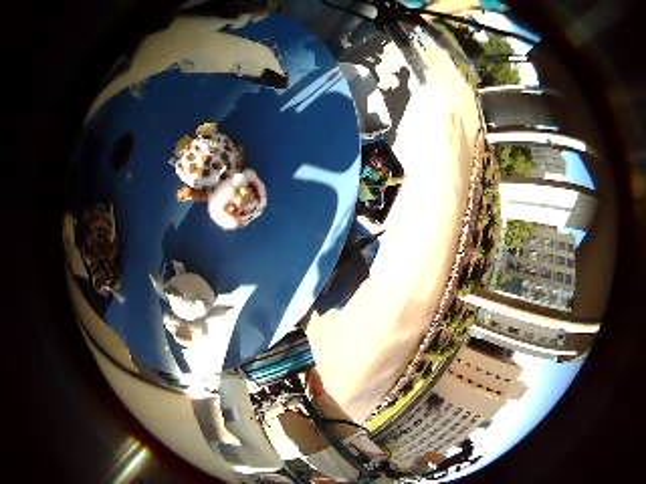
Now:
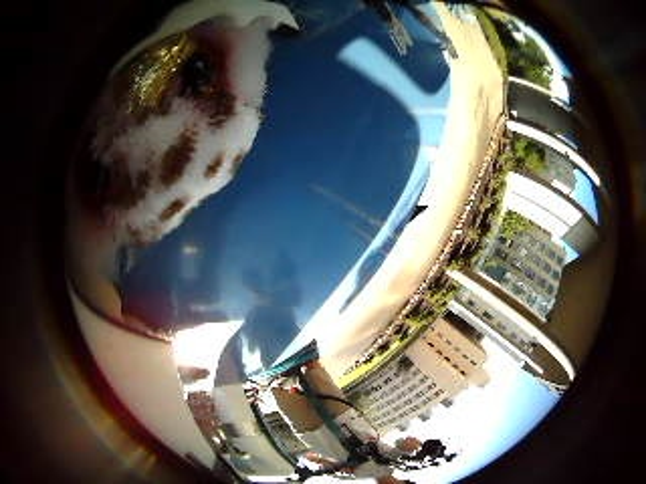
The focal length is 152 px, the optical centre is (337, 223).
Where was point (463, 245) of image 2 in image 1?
[470, 266]
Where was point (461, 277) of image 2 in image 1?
[475, 299]
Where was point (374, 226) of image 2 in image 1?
[320, 238]
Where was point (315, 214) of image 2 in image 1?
[290, 232]
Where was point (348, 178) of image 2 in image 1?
[301, 217]
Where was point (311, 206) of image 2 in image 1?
[288, 229]
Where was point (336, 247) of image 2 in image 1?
[301, 247]
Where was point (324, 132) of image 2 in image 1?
[289, 203]
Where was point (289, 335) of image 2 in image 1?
[282, 307]
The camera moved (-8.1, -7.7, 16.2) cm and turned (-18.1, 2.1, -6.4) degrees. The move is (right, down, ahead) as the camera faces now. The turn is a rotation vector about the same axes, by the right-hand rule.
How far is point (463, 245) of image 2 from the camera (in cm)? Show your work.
Match in image 1: (470, 266)
Lens distortion: too large to triangulate
Depth ≈ 391.8 cm
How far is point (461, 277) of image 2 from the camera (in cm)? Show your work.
Match in image 1: (475, 299)
Lens distortion: too large to triangulate
Depth ≈ 365.9 cm
